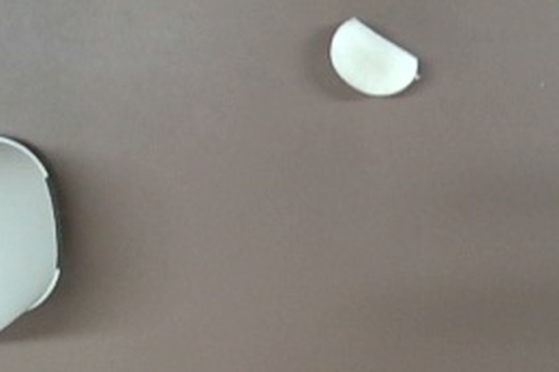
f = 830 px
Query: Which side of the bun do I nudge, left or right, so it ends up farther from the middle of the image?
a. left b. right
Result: a. left
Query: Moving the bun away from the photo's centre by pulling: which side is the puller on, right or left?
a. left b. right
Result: b. right
